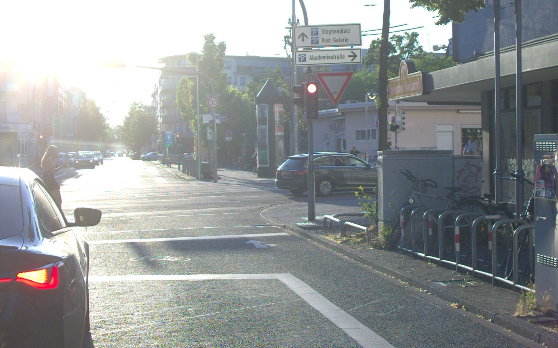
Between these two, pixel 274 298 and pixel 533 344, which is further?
pixel 274 298

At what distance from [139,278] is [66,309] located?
7.43 m

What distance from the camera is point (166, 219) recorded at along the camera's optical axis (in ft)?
76.6

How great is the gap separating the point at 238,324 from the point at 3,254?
4435 mm

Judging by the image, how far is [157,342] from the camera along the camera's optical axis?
26.8 ft

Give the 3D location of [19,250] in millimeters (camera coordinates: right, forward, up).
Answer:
(-1291, 4980, -398)

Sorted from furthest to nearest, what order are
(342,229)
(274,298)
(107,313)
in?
(342,229), (274,298), (107,313)

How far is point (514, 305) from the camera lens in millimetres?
9756

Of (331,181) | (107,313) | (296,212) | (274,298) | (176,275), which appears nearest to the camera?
(107,313)

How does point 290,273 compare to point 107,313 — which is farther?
point 290,273

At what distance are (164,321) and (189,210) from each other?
1758 centimetres

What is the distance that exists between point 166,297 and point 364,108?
47.7 m

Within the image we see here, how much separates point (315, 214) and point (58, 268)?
19455mm

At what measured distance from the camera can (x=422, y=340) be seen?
835 centimetres

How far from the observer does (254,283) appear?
469 inches

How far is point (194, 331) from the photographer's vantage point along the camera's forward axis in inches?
333

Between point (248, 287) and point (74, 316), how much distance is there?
663 centimetres

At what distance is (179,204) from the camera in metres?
29.2

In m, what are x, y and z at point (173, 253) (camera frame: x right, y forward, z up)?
(-1.62, 15.50, -1.28)

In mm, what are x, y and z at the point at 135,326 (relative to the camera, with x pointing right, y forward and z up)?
(-1278, 8979, -1396)

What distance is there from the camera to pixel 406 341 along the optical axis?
8.28 meters

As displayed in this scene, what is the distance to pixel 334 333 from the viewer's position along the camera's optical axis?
28.4ft
